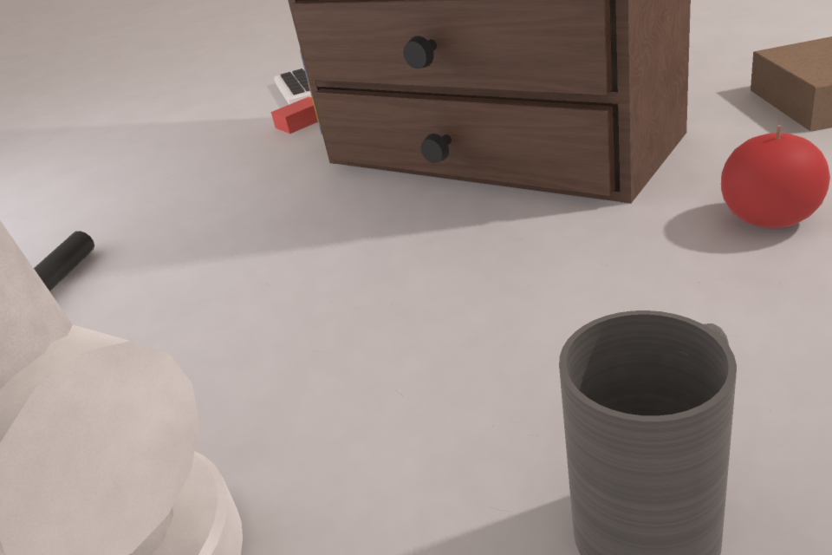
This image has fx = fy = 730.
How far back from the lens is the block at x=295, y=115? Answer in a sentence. The distance between the camera and the block at x=295, y=115 comes out to 925 mm.
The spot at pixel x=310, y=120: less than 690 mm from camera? No.
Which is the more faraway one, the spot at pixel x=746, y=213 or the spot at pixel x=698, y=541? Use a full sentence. Of the spot at pixel x=746, y=213 and the spot at pixel x=698, y=541, the one with the larger depth is the spot at pixel x=746, y=213.
